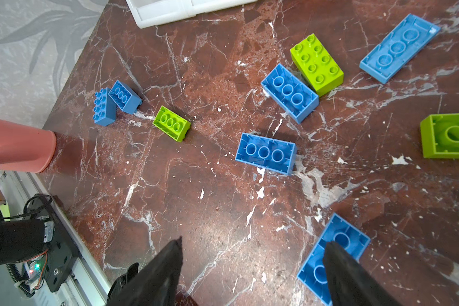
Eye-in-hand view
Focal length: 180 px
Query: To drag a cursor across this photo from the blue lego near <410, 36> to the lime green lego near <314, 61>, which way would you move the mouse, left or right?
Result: Left.
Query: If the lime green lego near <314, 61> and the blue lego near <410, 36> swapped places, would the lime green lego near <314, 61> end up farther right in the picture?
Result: Yes.
